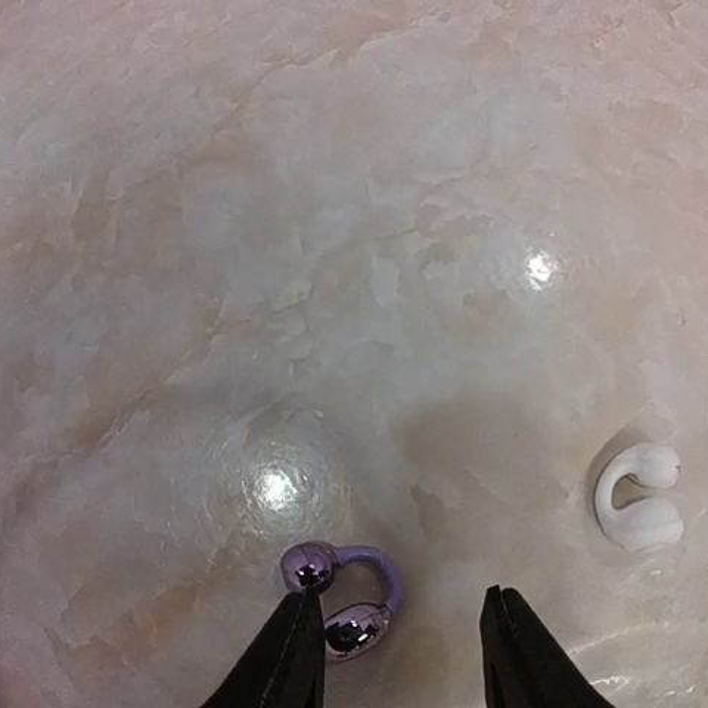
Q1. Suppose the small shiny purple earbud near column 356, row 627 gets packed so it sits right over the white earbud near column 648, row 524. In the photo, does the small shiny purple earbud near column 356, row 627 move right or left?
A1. right

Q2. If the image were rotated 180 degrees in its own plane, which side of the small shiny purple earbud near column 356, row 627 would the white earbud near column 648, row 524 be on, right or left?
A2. left

